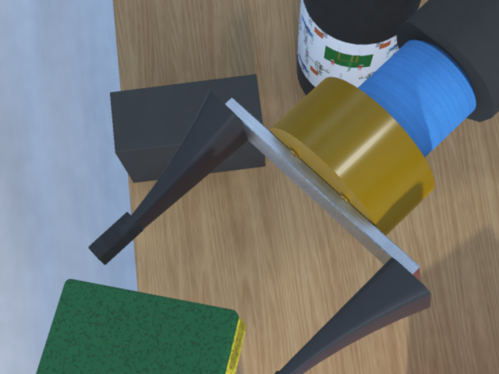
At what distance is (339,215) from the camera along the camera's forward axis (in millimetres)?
413

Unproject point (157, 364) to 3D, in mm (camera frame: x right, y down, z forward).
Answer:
(-41, 79, 391)

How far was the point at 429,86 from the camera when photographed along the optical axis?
16.14 inches

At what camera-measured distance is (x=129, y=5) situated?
2.687 feet

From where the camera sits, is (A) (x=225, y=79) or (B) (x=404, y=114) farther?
(A) (x=225, y=79)

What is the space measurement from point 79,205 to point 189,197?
0.829 feet

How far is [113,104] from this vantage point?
694mm

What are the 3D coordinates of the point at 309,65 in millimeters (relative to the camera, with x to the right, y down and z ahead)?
(50, -100, 723)

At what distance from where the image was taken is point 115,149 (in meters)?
0.684

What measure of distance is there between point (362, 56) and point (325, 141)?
28.3 centimetres

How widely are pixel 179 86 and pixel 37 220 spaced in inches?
7.62

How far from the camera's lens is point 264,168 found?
777 millimetres

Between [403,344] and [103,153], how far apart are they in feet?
1.949

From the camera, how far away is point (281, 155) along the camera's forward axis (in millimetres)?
421

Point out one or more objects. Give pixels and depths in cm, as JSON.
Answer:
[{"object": "box", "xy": [169, 120], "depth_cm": 68.9}]

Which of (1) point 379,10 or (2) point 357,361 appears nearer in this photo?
(1) point 379,10

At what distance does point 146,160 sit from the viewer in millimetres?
716

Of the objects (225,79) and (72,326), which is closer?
(72,326)
